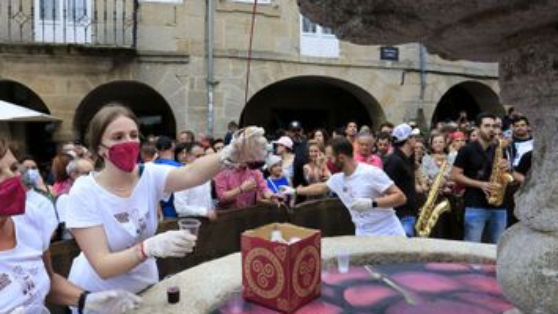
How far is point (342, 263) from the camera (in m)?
2.799
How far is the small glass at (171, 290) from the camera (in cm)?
223.2
